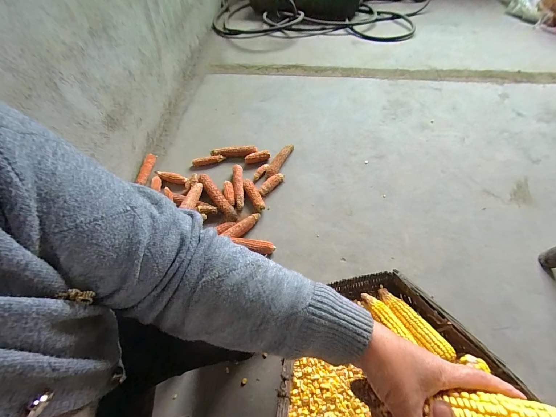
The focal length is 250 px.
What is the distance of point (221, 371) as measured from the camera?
591mm

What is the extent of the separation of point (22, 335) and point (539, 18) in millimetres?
2547

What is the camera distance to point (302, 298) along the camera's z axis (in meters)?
0.23

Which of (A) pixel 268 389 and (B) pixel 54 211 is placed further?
(A) pixel 268 389

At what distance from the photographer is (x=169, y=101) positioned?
111.4 cm

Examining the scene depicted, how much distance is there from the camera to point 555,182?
884 millimetres

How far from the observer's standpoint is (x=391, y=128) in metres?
1.06

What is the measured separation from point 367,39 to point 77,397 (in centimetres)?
176.3

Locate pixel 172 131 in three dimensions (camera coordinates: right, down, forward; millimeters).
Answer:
(-463, -337, 1083)

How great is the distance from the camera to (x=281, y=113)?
1103mm

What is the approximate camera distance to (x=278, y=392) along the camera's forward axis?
1.538 feet

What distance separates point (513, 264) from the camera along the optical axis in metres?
0.72

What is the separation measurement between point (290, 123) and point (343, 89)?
346 millimetres

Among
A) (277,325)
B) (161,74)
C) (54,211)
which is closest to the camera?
(54,211)

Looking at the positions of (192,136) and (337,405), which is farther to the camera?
(192,136)

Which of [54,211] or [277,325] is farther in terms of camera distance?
[277,325]

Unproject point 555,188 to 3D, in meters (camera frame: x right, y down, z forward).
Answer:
(0.978, -0.071, 0.872)

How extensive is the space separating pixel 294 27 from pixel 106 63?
1064 millimetres

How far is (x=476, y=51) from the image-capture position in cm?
132.5

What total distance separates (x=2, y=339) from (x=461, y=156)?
1.22 metres

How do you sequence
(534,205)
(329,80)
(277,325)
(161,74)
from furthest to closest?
(329,80) → (161,74) → (534,205) → (277,325)

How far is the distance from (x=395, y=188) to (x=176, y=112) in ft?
3.21

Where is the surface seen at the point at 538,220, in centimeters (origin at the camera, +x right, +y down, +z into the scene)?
(84.0, 3.8, 79.7)
